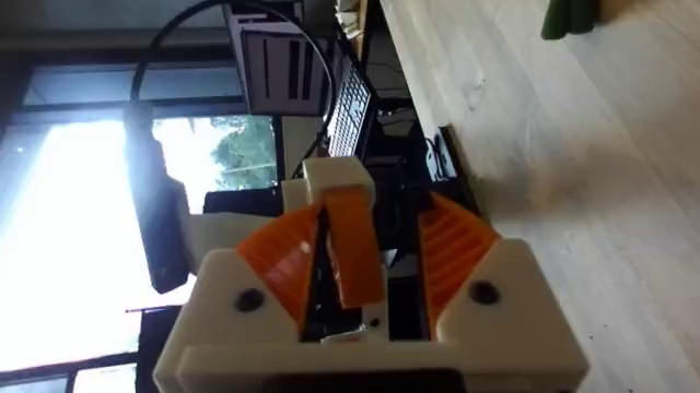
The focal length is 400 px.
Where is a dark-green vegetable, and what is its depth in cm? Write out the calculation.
Location: (568, 16)
Edges: (544, 20), (602, 20)
Size in pixels = 602 - 544 = 58 px
Physical size ~ 3.5 cm
Depth = focal length * physical size / size in pixels = 400 * 3.5 / 58 = 24.1 cm
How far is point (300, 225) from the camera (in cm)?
16.0
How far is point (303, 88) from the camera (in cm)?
127.5
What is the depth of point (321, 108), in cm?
135.7
